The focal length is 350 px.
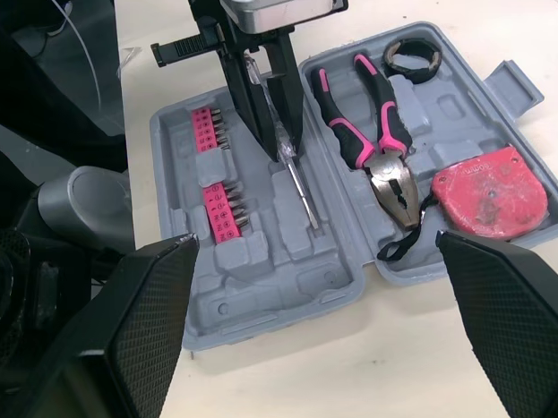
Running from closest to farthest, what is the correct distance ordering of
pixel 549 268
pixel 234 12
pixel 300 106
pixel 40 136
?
pixel 549 268 < pixel 234 12 < pixel 300 106 < pixel 40 136

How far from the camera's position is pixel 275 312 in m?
0.210

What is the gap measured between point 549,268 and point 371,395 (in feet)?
0.513

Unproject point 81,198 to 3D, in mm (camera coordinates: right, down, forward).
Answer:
(-209, -11, 371)

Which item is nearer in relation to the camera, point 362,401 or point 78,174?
point 362,401

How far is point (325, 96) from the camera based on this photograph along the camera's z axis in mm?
273

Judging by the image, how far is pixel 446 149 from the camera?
0.776 feet

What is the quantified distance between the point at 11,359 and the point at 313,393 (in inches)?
8.32

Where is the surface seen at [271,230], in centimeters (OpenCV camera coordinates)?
(-0.5, 1.4, 24.0)

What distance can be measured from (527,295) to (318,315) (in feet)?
0.498

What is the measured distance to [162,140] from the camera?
0.949 feet

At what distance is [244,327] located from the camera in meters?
0.208

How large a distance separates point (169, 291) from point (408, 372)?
0.169m

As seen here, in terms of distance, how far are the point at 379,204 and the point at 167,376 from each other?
0.597 feet

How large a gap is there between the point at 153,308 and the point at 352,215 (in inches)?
6.86

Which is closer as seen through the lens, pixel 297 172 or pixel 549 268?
pixel 549 268

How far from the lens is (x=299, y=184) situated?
241 millimetres

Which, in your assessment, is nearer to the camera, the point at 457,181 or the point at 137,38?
the point at 457,181

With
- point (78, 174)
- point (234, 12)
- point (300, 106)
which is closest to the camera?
point (234, 12)

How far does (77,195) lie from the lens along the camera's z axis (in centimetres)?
36.7

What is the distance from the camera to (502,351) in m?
0.071

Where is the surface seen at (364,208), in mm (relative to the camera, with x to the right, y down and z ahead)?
(56, -1, 229)

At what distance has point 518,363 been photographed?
0.218 ft
